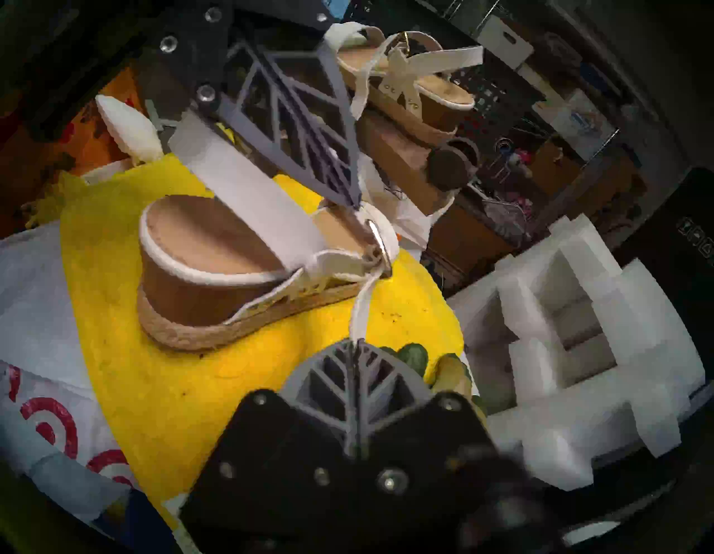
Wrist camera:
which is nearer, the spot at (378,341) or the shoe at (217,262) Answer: shoe at (217,262)
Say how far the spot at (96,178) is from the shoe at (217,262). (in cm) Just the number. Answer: 25.1
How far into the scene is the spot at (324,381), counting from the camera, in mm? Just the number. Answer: 82
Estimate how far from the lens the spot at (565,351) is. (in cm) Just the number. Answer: 84.7
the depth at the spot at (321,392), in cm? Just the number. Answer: 8.2
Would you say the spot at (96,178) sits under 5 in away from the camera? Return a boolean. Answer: False
